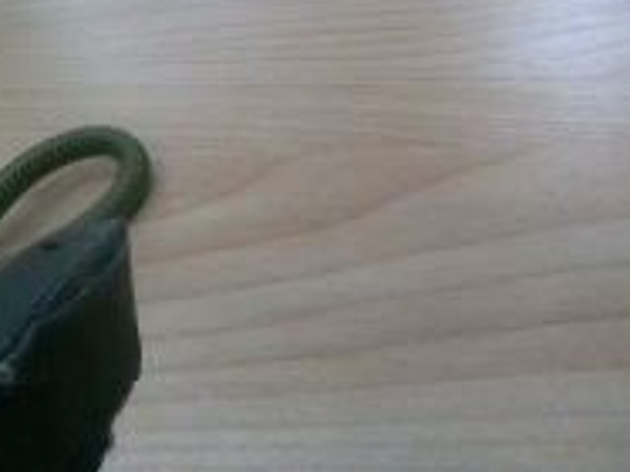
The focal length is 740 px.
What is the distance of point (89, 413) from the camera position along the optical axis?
8.2 cm

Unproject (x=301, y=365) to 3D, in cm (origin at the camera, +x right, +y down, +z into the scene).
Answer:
(-0.2, 2.4, 13.5)

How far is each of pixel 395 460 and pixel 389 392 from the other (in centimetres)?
1.2

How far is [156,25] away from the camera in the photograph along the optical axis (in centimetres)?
22.0

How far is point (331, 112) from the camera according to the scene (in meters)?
0.178

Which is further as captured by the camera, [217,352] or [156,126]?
[156,126]

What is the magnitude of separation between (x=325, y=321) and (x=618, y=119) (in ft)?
0.258

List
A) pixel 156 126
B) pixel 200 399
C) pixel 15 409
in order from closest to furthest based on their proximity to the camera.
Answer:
pixel 15 409 → pixel 200 399 → pixel 156 126

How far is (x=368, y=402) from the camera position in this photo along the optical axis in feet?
0.419

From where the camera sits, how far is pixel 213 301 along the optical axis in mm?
149

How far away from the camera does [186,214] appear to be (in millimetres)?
167

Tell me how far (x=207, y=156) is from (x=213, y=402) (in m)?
0.066

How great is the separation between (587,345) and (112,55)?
155 millimetres

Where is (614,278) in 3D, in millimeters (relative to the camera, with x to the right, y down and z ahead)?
(55, 8, 132)

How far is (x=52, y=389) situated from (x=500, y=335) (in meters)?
0.081

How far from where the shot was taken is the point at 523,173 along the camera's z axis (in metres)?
0.152

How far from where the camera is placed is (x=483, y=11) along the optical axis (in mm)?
191

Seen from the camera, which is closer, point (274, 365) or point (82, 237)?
point (82, 237)

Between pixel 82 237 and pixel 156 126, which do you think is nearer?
pixel 82 237

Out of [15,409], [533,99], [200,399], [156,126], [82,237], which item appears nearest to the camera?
[15,409]

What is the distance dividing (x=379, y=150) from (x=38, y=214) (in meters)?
0.082

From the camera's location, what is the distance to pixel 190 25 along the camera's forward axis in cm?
21.6

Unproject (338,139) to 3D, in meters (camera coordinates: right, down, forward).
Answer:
(0.006, -0.023, 0.171)
